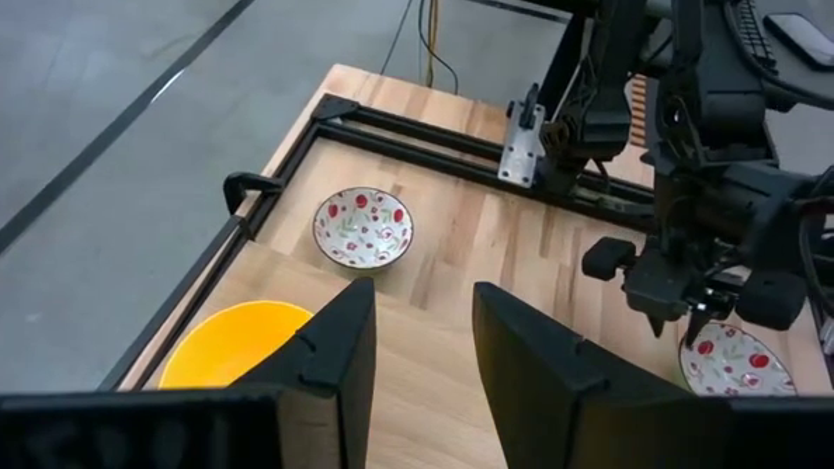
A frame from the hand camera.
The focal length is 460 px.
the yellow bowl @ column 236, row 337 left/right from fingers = 12.6 centimetres left
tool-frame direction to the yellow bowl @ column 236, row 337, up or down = down
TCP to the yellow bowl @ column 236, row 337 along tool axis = 19.6 centimetres
